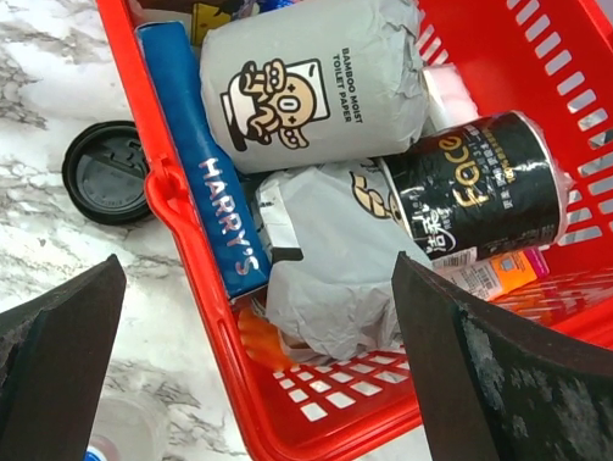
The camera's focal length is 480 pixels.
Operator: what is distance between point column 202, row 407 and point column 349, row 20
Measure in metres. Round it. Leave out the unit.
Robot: 0.34
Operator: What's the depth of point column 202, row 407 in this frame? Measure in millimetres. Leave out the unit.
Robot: 425
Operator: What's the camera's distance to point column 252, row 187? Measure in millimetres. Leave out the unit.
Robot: 330
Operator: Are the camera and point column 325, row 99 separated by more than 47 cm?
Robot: No.
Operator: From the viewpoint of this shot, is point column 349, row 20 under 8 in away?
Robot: No.
